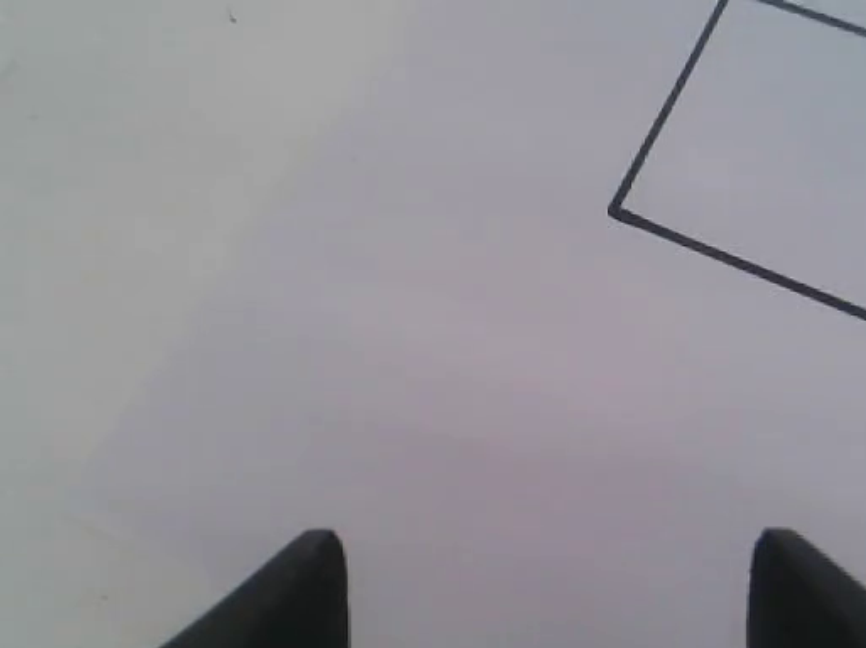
### How would the gripper need to translate, in its own coordinates, for its tips to touch the square at [828, 169]?
[A] right by 3.3 in; down by 1.6 in; forward by 5.9 in [B] right by 3.3 in; up by 1.6 in; forward by 5.9 in [C] left by 3.3 in; up by 1.6 in; forward by 5.9 in [D] left by 3.3 in; down by 1.6 in; forward by 5.9 in
B

### How far ahead along the tool axis is the paper sheet at [508, 338] from the TCP?
[A] 8.7 in [B] 4.6 in [C] 2.4 in [D] 1.3 in
B

### The gripper needs to line up with the paper sheet at [508, 338]; what side-to-side move does that take? Measure in inches.
Left by 0.4 in

